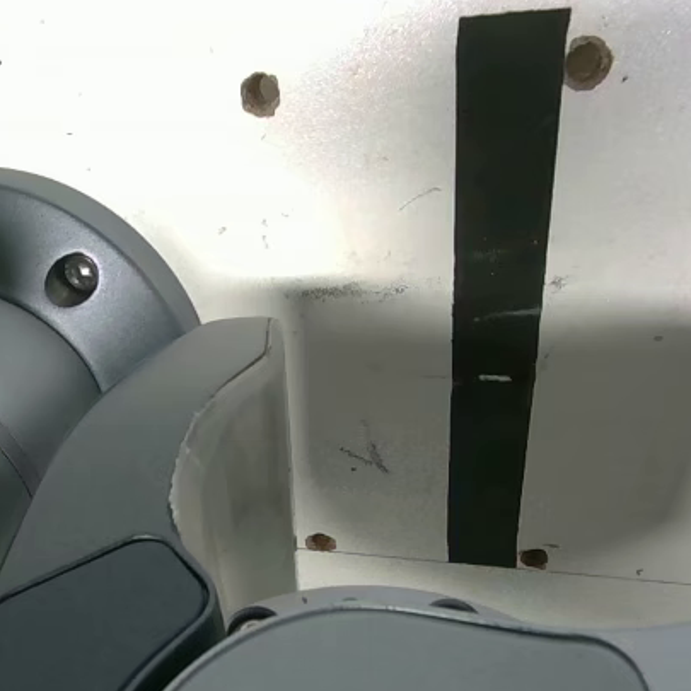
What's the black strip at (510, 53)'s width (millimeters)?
20
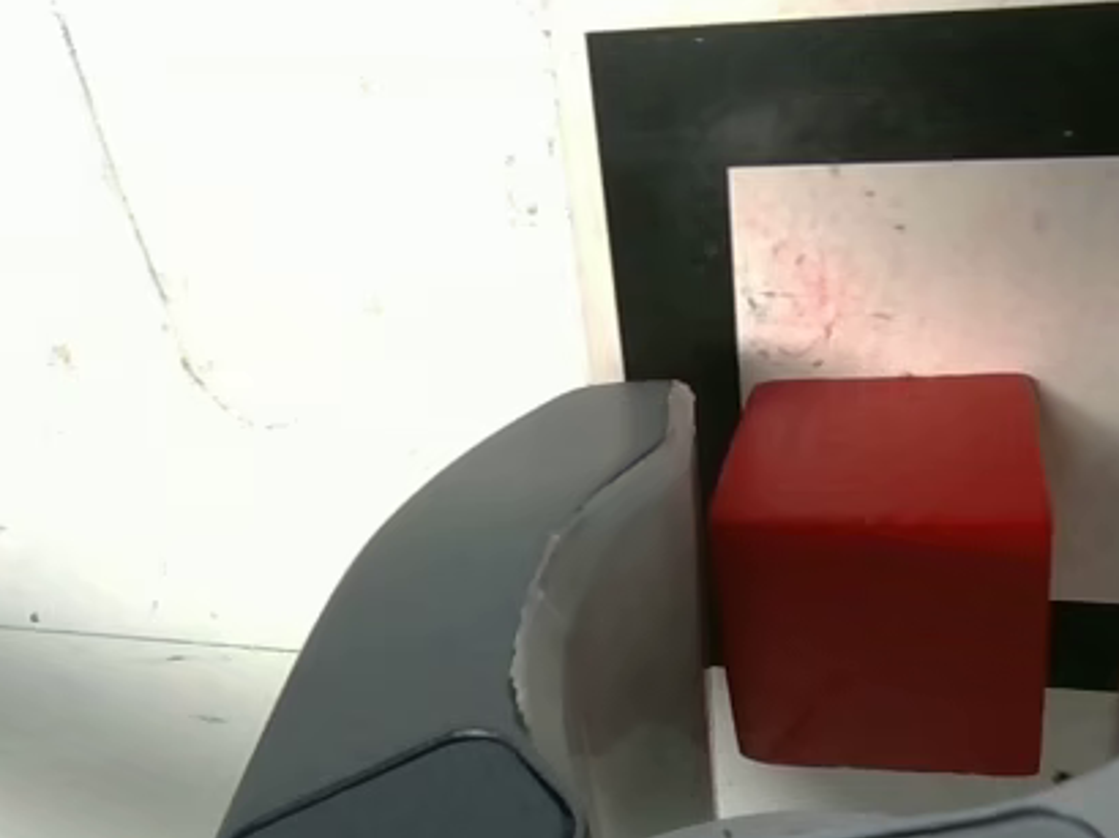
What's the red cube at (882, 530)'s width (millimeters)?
39
